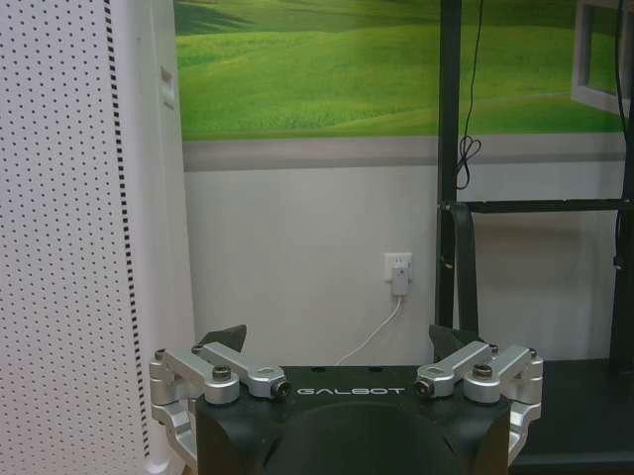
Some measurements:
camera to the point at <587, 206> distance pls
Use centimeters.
About 87.3 cm.
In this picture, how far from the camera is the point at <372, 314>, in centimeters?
About 119.5 cm.
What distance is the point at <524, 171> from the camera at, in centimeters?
About 115.9 cm.
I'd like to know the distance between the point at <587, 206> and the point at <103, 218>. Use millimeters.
About 989 mm.
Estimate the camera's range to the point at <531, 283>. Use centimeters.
About 121.0 cm.
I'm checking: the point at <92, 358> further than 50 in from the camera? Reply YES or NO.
NO.
